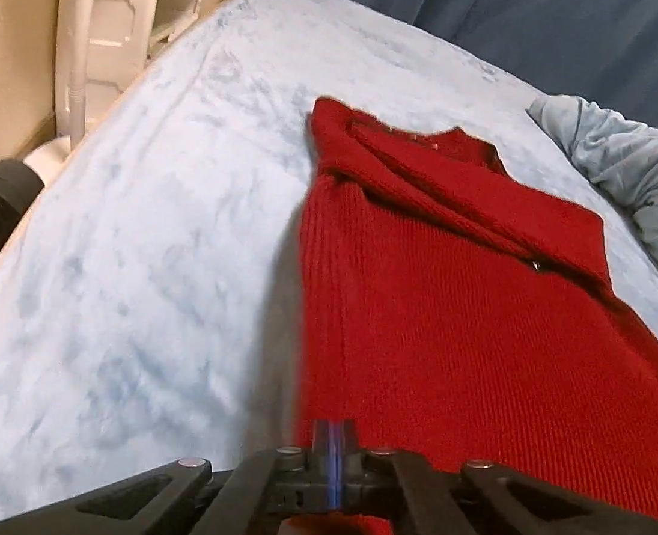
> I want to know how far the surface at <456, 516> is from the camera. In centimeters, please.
6.6
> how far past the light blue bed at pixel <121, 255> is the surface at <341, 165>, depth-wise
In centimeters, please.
14.4
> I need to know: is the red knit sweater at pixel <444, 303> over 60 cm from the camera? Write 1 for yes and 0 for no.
0
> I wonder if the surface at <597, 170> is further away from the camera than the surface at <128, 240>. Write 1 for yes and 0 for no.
1
